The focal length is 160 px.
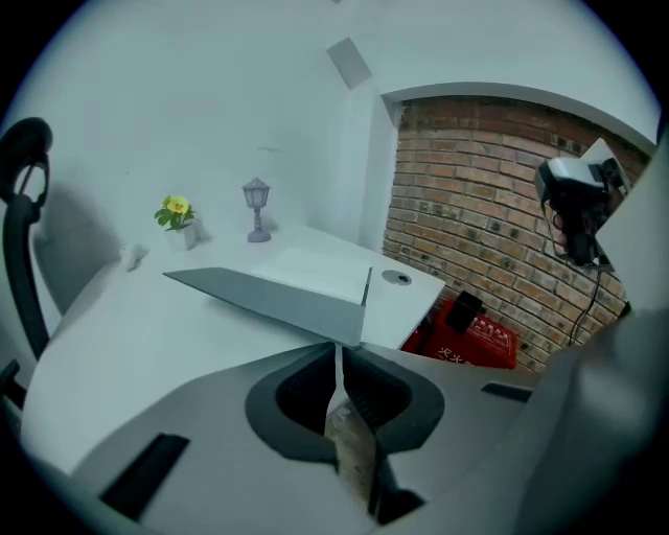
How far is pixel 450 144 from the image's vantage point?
46.8 centimetres

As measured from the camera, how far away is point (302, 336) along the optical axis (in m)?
0.173

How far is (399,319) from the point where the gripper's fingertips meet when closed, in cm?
12.9

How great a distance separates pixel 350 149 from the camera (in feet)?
2.003

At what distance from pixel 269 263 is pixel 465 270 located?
0.730m

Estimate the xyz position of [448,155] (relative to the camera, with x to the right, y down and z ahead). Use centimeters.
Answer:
(46.9, -46.2, 48.7)

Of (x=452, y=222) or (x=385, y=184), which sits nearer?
(x=452, y=222)

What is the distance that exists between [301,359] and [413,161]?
2.769 feet

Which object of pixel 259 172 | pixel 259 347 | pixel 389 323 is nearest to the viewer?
pixel 259 347

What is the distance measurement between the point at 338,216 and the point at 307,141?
1.197 feet

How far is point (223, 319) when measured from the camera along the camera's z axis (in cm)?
17.6

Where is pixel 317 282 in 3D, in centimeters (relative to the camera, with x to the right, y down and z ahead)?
(-3.1, 2.7, 26.5)

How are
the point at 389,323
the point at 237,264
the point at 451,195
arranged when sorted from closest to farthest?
1. the point at 389,323
2. the point at 237,264
3. the point at 451,195

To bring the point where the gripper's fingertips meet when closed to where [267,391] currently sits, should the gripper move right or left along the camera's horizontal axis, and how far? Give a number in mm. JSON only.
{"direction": "left", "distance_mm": 35}

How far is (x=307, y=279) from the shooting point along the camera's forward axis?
27.2 centimetres

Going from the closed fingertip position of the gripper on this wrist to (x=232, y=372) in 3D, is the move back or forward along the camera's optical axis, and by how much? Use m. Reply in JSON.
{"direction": "back", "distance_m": 0.049}

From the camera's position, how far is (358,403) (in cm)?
8.5

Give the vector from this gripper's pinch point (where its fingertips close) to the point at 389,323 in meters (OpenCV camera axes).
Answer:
(0.064, 0.023, 0.089)

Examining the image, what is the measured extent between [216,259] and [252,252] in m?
0.089

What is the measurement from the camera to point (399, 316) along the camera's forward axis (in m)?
0.213

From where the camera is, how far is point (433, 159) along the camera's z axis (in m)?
0.541

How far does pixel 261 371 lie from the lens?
0.064 metres

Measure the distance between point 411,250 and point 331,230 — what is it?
410mm

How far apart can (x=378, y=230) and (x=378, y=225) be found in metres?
0.028

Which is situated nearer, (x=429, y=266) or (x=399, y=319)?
(x=399, y=319)

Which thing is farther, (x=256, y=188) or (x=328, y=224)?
(x=328, y=224)

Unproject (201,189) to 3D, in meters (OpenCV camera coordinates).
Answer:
(-0.410, -0.236, 0.367)
